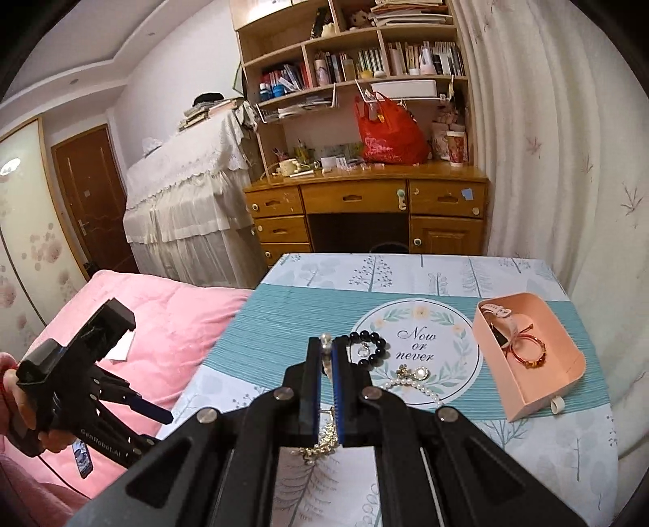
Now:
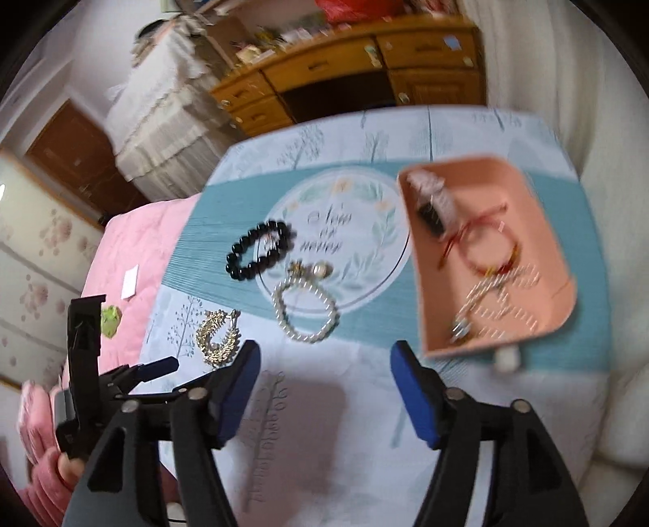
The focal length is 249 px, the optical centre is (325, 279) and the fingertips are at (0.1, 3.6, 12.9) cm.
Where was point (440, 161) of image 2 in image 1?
[497, 298]
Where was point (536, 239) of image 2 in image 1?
[554, 340]
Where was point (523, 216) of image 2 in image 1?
[543, 329]
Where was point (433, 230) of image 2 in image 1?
[498, 341]
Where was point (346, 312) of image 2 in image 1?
[448, 401]
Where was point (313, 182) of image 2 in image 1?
[393, 306]
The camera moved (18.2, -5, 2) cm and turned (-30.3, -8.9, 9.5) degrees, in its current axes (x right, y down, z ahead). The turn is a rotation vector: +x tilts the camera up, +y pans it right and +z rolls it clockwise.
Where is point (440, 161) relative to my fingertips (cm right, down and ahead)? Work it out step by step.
Same point in image 1: (497, 298)
Lens distortion: too large to triangulate
Estimated depth ≈ 20.5 cm
Right of the camera ≈ 11.2 cm
Down from the camera ≈ -11.5 cm
From the fingertips = (right, down, depth) − fingertips = (11.2, -11.5, 20.5) − (0.1, 3.6, 12.9) = (11.1, -15.1, 7.6) cm
If I closed now, would that point be between the fingertips? no
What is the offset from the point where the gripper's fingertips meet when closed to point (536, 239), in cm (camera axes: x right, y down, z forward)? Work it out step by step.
Same point in image 1: (554, 340)
Lens distortion: too large to triangulate
Estimated depth ≈ 16.3 cm
Right of the camera ≈ 19.2 cm
Down from the camera ≈ -3.6 cm
From the fingertips = (right, down, depth) − fingertips = (19.2, -3.6, 16.3) − (0.1, 3.6, 12.9) = (19.1, -7.2, 3.4) cm
If I closed now, would that point be between the fingertips? no
